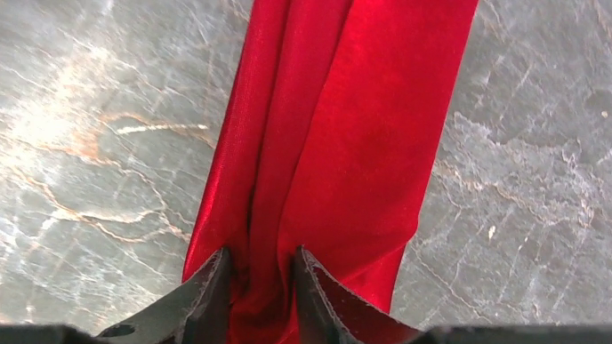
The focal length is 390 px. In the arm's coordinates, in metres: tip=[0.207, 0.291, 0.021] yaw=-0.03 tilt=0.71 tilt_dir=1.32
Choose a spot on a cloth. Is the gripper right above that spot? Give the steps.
Cloth: at (317, 182)
Where the gripper would land: (262, 257)
Offset right in the picture ≈ 0.023 m
Offset up in the picture ≈ 0.028 m
Picture right, in the arm's axes = (cos(yaw), sin(yaw)) = (cos(-0.03), sin(-0.03)) = (1.000, -0.030)
Picture up, in the arm's axes = (-sin(yaw), cos(yaw)) = (0.030, 1.000)
Move = offset right × picture right + offset up × picture up = 0.023 × (1.000, -0.030) + 0.028 × (0.030, 1.000) = (0.024, 0.027) m
Goal = tip + move = (0.207, 0.291) + (0.024, 0.027) = (0.231, 0.318) m
Distance to move = √(0.024² + 0.027²) = 0.036 m
Lined up (within 0.02 m)? 0.036 ≥ 0.02, so no
